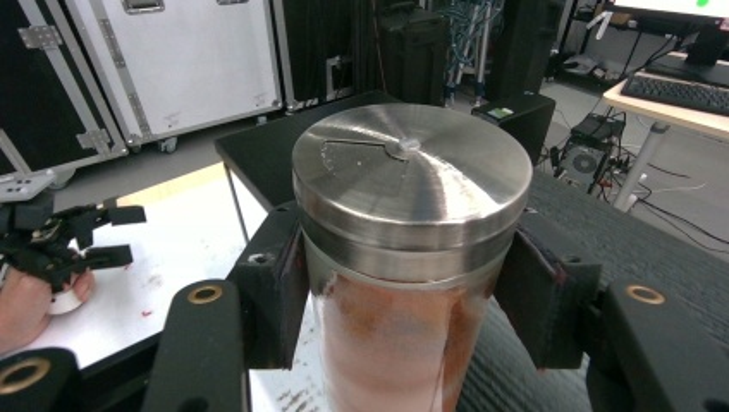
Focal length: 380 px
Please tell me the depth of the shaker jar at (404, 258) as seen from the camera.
Its depth is about 58 mm.
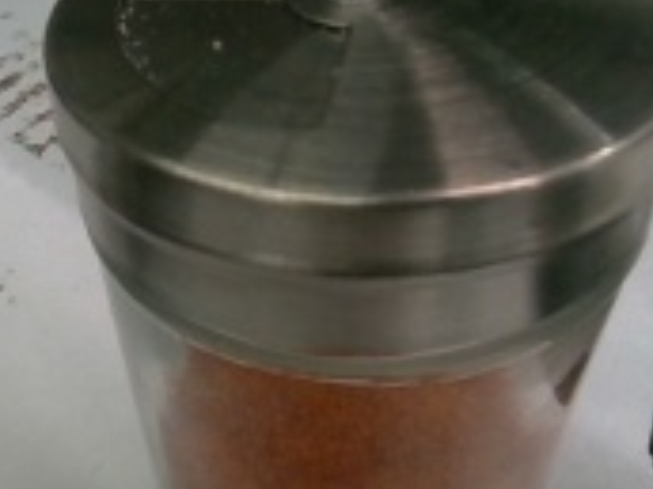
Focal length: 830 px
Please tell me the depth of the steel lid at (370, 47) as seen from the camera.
Its depth is about 59 mm.
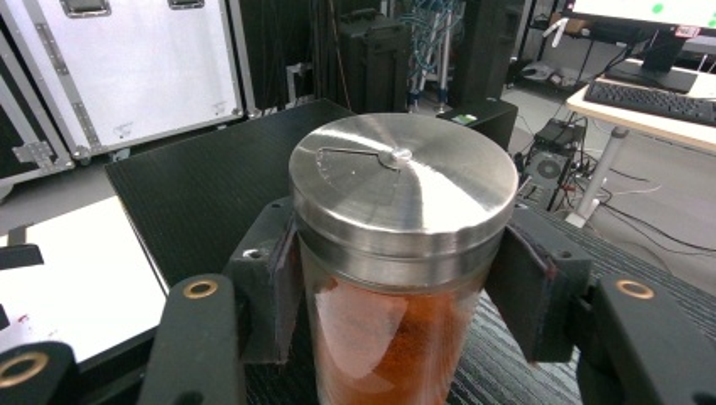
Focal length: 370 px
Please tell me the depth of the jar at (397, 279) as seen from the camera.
Its depth is about 66 mm.
